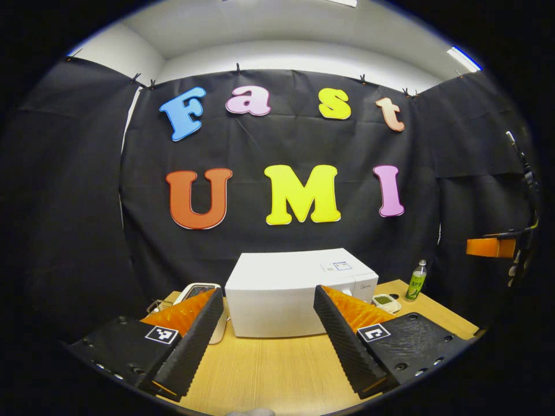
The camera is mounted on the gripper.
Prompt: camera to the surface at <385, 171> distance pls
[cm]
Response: ~80 cm

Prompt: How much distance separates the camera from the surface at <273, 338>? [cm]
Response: ~42 cm

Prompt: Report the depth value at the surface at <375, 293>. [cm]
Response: ~61 cm

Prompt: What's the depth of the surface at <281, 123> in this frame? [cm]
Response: ~76 cm

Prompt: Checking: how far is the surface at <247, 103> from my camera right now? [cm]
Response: ~74 cm

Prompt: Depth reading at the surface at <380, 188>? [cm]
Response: ~80 cm

